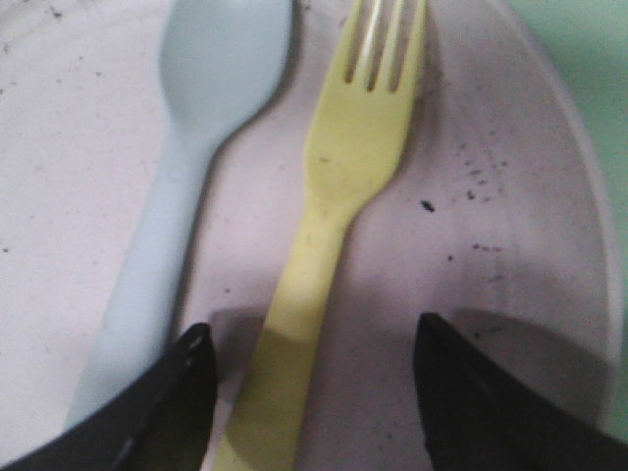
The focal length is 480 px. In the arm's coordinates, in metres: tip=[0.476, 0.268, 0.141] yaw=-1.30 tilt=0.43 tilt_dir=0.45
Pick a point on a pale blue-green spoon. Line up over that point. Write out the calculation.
Pale blue-green spoon: at (226, 46)
Spot straight below the gripper: (323, 355)
Gap right in the image ≈ -0.024 m
Gap up in the image ≈ 0.078 m
Image right, in the arm's axes = (cos(yaw), sin(yaw)) = (cos(-1.30), sin(-1.30)) = (0.267, -0.964)
Image up, in the arm's axes = (-sin(yaw), cos(yaw)) = (0.964, 0.267)
Move = gap right × image right + gap up × image up = -0.024 × (0.267, -0.964) + 0.078 × (0.964, 0.267) = (0.069, 0.044) m
Goal = tip + move = (0.476, 0.268) + (0.069, 0.044) = (0.545, 0.312) m
Distance to move = √(0.069² + 0.044²) = 0.082 m
Lined up to begin with (within 0.02 m)? 0.082 ≥ 0.02, so no
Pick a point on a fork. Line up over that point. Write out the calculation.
Fork: at (358, 130)
Spot straight below the gripper: (323, 355)
Gap right in the image ≈ 0.010 m
Gap up in the image ≈ 0.054 m
Image right, in the arm's axes = (cos(yaw), sin(yaw)) = (cos(-1.30), sin(-1.30)) = (0.267, -0.964)
Image up, in the arm's axes = (-sin(yaw), cos(yaw)) = (0.964, 0.267)
Move = gap right × image right + gap up × image up = 0.010 × (0.267, -0.964) + 0.054 × (0.964, 0.267) = (0.055, 0.005) m
Goal = tip + move = (0.476, 0.268) + (0.055, 0.005) = (0.531, 0.273) m
Distance to move = √(0.055² + 0.005²) = 0.055 m
Lined up to begin with (within 0.02 m)? 0.055 ≥ 0.02, so no
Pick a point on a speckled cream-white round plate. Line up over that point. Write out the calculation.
Speckled cream-white round plate: at (489, 235)
Spot straight below the gripper: (323, 355)
Gap right in the image ≈ 0.042 m
Gap up in the image ≈ 0.029 m
Image right, in the arm's axes = (cos(yaw), sin(yaw)) = (cos(-1.30), sin(-1.30)) = (0.267, -0.964)
Image up, in the arm's axes = (-sin(yaw), cos(yaw)) = (0.964, 0.267)
Move = gap right × image right + gap up × image up = 0.042 × (0.267, -0.964) + 0.029 × (0.964, 0.267) = (0.039, -0.033) m
Goal = tip + move = (0.476, 0.268) + (0.039, -0.033) = (0.515, 0.235) m
Distance to move = √(0.039² + (-0.033)²) = 0.051 m
Lined up to begin with (within 0.02 m)? 0.051 ≥ 0.02, so no
